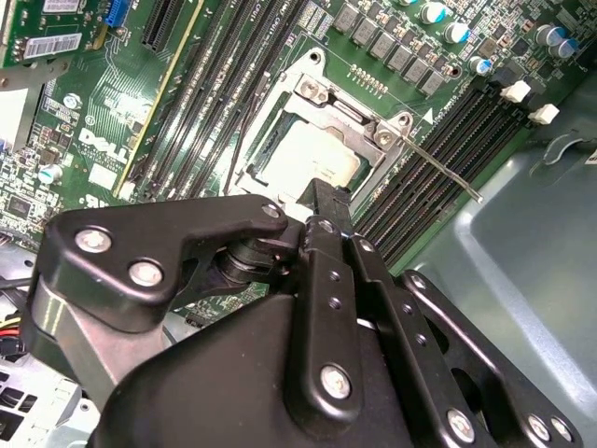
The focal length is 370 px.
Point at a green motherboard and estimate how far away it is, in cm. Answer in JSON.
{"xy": [177, 103], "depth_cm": 18.2}
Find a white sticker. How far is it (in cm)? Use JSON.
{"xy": [38, 47], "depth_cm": 12.4}
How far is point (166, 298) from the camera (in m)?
0.068
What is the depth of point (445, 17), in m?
0.168
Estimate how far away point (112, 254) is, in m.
0.069
